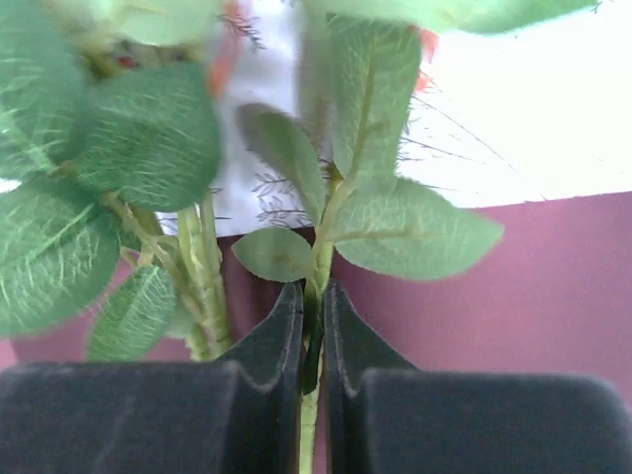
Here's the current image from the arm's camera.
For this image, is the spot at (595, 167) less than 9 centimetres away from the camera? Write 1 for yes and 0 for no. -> 0
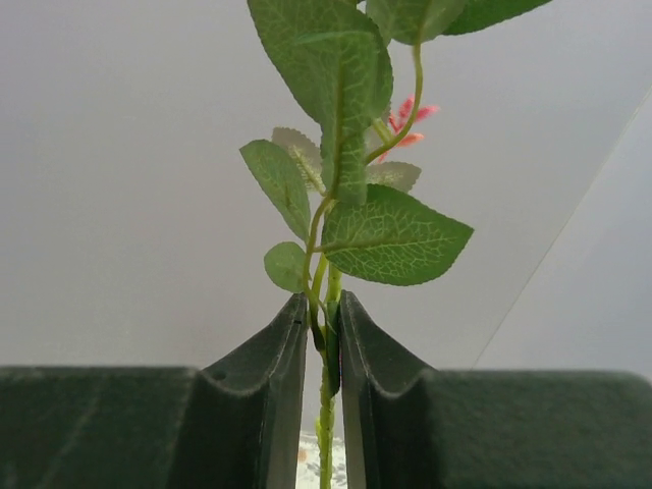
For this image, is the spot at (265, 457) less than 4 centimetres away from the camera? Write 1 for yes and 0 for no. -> 0
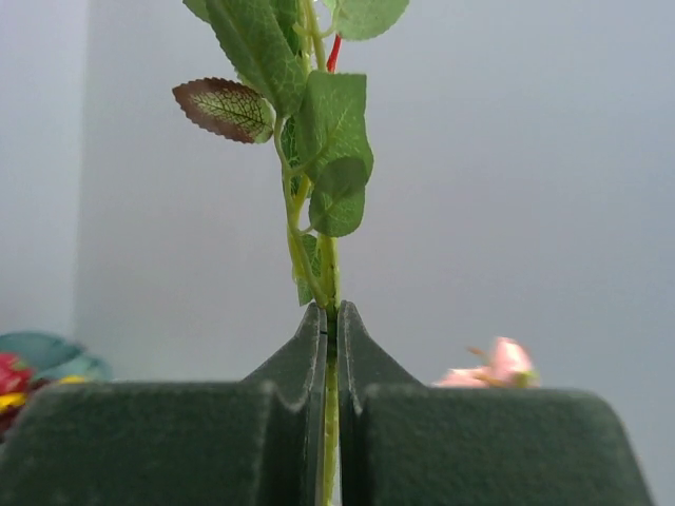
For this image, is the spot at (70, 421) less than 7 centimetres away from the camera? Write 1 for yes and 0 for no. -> 1
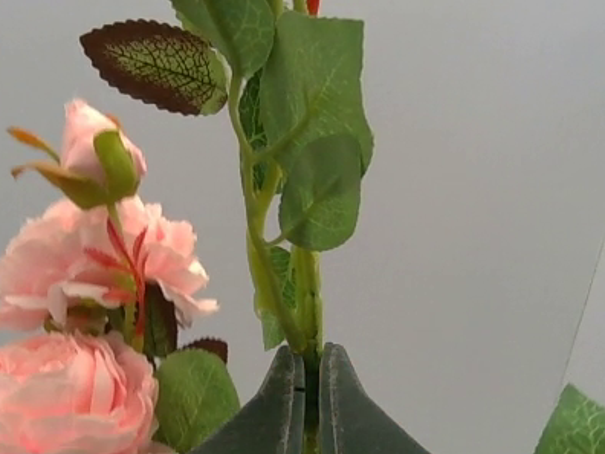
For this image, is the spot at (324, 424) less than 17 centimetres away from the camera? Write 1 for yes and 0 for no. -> 1
